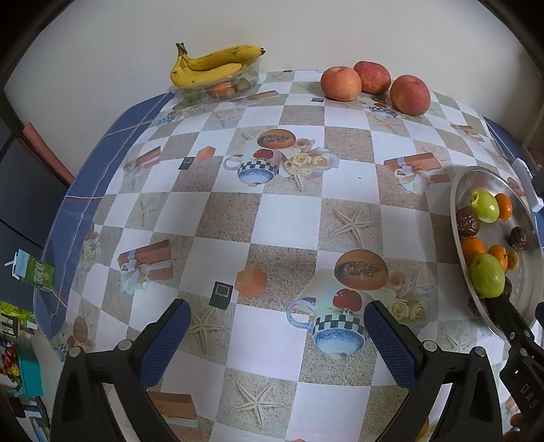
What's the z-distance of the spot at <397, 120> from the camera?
It's about 25.3 centimeters away.

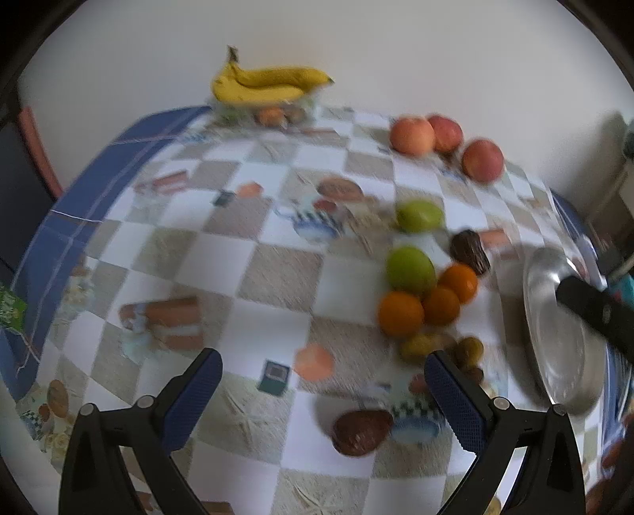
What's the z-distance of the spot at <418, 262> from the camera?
It's about 17.9 centimeters away.

